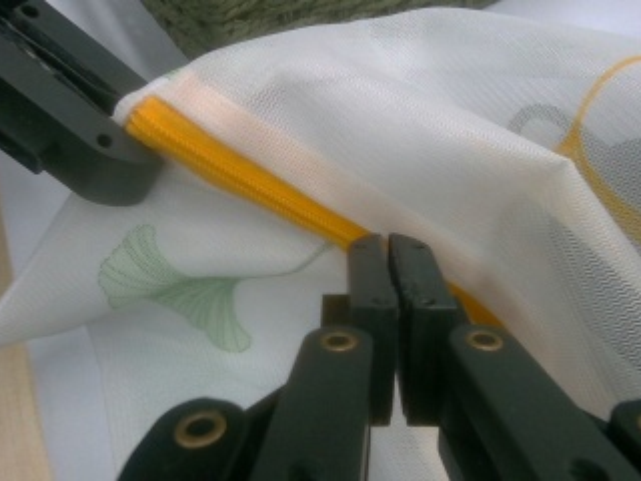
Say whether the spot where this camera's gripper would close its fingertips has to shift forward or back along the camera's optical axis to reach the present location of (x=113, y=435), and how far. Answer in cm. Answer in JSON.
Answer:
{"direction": "forward", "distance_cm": 3.2}

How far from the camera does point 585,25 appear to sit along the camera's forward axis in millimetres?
230

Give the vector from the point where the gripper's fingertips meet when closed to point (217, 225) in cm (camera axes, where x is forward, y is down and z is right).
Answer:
(0.5, -1.0, -4.2)

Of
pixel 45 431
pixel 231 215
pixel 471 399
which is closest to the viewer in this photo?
pixel 471 399

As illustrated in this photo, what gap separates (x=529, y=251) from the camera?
0.290 ft

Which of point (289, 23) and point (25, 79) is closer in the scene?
point (25, 79)

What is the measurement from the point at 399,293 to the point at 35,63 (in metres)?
0.09

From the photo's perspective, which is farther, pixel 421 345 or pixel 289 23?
pixel 289 23

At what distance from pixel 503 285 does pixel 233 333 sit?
0.276 feet

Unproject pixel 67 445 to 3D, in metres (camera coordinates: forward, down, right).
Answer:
(0.148, 0.068, -0.084)

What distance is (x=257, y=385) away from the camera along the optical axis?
0.449ft

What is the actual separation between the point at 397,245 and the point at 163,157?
0.06 metres

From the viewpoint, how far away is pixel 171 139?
9.3 cm

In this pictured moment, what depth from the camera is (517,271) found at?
0.09 metres

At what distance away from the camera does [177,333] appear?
0.15 meters

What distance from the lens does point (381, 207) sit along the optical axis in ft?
0.31

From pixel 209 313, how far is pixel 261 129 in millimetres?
68

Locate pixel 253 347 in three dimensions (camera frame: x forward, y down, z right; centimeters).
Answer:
(14.5, 3.5, -2.2)

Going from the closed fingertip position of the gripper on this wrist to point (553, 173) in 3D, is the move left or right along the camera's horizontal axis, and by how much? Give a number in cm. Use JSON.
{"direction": "right", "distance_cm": 3.0}

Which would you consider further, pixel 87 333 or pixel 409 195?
pixel 87 333

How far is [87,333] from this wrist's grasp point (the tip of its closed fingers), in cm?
11.4

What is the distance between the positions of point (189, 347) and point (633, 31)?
0.27 m

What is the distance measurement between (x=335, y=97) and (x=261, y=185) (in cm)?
2.8

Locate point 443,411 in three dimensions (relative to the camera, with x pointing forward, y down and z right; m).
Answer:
(0.072, 0.029, 0.021)

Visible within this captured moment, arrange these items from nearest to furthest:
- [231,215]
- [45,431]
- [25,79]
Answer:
1. [25,79]
2. [231,215]
3. [45,431]

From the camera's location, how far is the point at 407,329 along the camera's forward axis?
7.4 centimetres

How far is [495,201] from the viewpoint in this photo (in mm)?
88
